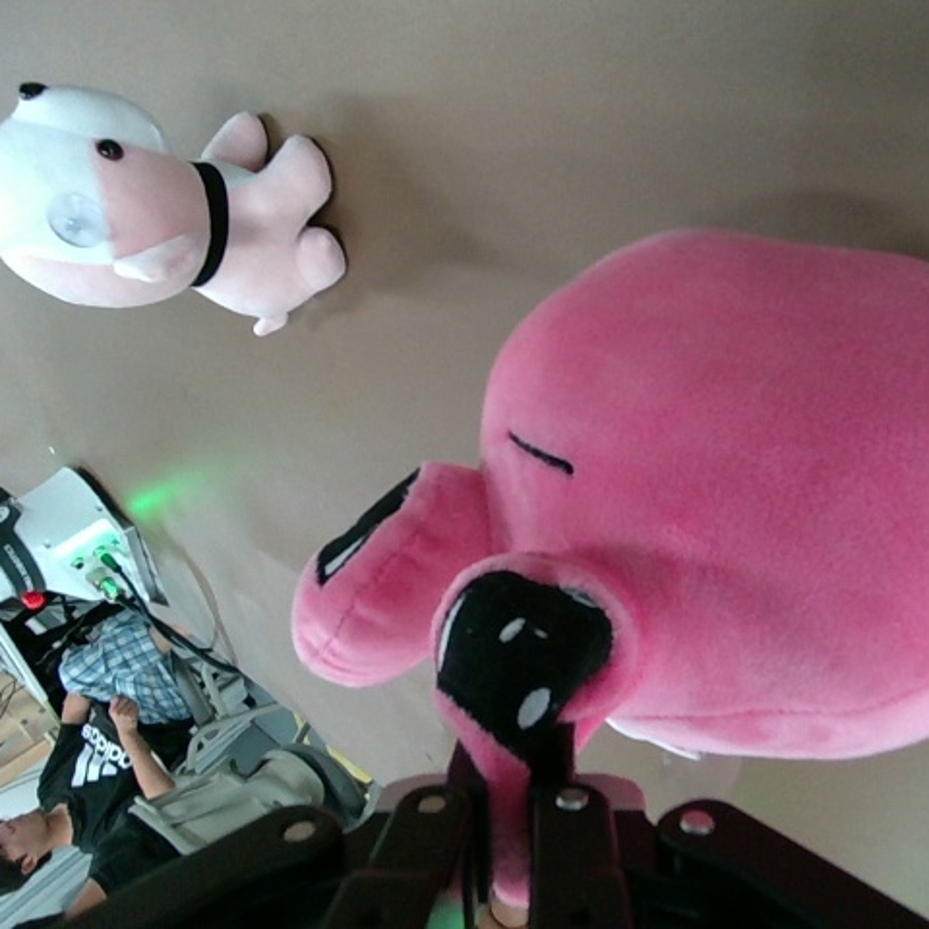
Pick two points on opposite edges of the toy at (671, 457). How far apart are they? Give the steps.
Real span ≈ 14.0 cm
Opposite edges: (596, 268), (792, 757)
Span in the image = √((792 - 596)² + (757 - 268)²) = 527 px
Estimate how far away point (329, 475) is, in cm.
65.5
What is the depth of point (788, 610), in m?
0.164
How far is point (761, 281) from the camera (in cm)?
20.1
